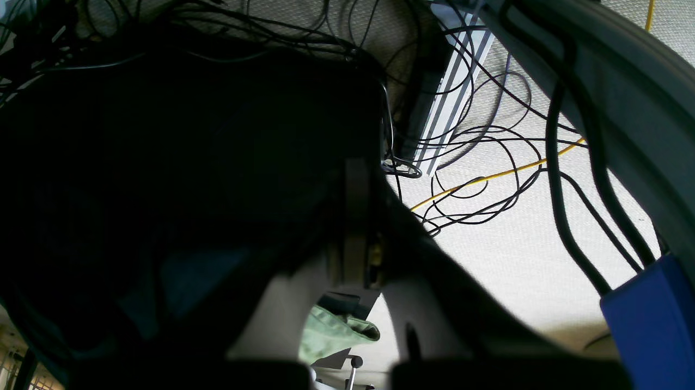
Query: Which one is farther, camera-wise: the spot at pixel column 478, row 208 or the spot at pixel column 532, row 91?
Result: the spot at pixel column 478, row 208
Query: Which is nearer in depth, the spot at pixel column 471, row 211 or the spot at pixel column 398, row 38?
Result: the spot at pixel column 398, row 38
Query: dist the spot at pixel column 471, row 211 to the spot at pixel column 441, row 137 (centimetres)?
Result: around 22.4 centimeters
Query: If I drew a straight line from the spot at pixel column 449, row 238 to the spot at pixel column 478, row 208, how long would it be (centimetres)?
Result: around 11.3 centimeters
